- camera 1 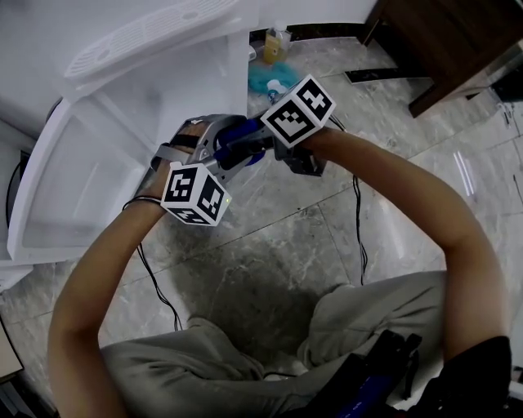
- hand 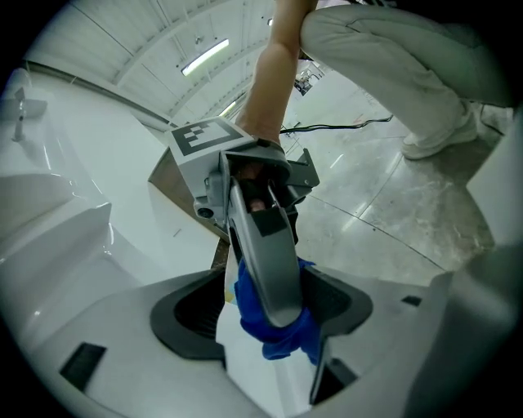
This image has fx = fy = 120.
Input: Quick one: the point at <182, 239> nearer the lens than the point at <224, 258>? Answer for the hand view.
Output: Yes.
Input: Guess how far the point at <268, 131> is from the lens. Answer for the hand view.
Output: Around 0.136 meters.
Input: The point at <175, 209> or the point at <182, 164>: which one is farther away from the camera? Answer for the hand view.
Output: The point at <175, 209> is the farther one.
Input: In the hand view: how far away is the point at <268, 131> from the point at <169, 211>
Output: ~0.796 meters
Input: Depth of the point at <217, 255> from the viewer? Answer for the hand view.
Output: Maybe 0.726 meters.
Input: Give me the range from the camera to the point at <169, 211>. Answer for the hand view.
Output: Close to 0.659 meters.
